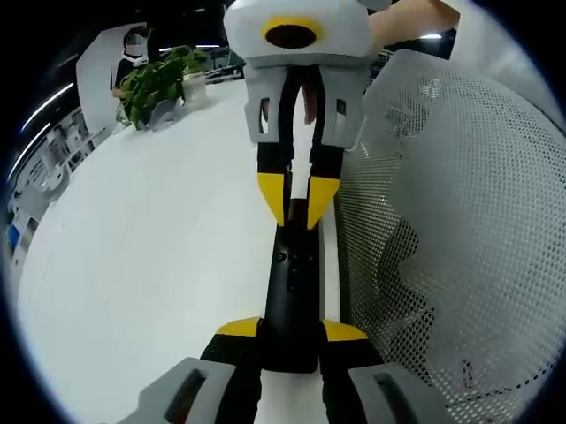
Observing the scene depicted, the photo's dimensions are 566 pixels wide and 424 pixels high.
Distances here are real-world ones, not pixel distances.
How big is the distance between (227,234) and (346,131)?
0.140 meters

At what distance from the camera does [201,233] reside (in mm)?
177

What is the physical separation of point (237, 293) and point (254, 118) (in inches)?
5.34

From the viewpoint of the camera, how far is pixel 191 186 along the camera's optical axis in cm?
22.2

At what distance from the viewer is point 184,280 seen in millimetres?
144

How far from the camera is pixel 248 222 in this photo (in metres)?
0.187

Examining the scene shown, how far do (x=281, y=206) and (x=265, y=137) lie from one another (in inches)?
2.17

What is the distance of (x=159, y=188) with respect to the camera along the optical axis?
223mm

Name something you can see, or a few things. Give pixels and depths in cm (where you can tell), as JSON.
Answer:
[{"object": "white table", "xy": [159, 265], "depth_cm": 15.1}, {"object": "remote", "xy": [294, 291], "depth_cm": 13.0}, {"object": "mesh chair", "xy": [460, 221]}]

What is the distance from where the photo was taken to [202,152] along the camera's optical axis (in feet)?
0.919

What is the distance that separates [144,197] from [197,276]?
174mm

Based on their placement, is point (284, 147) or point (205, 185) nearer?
point (284, 147)

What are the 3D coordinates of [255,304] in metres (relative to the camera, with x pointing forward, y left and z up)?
(0.137, 0.029, -0.062)

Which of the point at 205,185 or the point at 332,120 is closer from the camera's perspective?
the point at 332,120

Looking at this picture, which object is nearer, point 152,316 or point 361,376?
point 361,376

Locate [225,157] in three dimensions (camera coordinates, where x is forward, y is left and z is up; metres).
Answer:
(0.264, 0.103, 0.106)

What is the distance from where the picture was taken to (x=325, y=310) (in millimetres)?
132

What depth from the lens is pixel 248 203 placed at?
0.203 m
